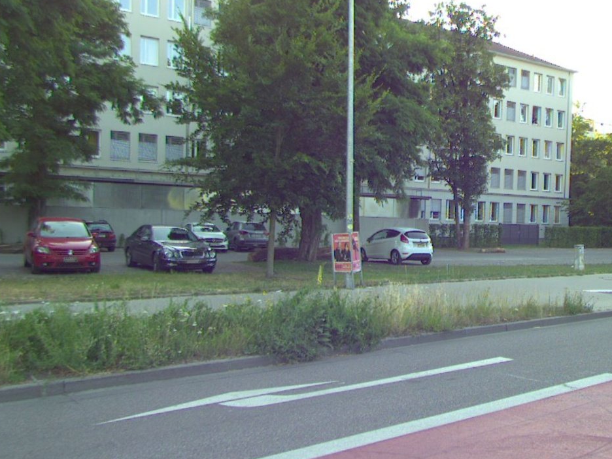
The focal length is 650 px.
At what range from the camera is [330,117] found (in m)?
16.1

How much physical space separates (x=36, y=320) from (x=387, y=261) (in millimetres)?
18895

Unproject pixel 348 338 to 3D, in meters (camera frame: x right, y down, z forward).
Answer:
(0.58, 1.41, 8.69)

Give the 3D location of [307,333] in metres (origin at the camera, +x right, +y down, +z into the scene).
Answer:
(0.04, 1.28, 8.36)

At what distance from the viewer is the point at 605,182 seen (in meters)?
58.0

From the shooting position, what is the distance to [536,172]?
6377 centimetres

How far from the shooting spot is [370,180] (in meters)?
28.1

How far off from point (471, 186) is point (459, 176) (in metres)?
1.05

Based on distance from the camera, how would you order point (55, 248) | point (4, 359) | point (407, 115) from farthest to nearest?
point (407, 115) > point (55, 248) > point (4, 359)

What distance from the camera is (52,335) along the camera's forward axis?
7.48 meters

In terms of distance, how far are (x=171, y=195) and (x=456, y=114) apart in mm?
19021

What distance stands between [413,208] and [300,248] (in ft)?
80.5

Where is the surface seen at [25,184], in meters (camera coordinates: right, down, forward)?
(-12.47, -1.93, 31.32)

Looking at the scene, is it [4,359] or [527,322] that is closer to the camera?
[4,359]

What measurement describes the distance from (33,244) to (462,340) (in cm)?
1417

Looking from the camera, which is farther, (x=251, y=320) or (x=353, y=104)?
(x=353, y=104)

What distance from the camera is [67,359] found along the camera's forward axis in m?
7.24

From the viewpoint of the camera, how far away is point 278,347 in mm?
8029

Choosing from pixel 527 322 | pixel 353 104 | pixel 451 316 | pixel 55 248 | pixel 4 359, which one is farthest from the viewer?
pixel 55 248

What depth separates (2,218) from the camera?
33.9m

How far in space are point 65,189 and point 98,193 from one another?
2.67 meters

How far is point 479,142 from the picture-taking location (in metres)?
39.9

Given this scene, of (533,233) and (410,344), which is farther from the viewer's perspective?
(533,233)
